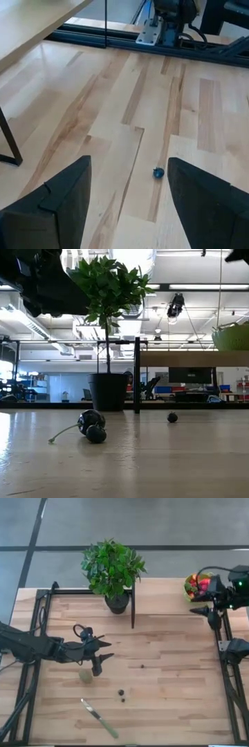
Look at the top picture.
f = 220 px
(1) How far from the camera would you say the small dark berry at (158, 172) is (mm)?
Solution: 316 mm
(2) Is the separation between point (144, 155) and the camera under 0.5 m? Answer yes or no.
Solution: yes
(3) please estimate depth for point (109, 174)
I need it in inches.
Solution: 12.4 in
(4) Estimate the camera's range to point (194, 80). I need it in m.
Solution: 0.502 m
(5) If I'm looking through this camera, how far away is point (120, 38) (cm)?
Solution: 60.6 cm
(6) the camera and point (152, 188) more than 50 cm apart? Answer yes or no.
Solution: no
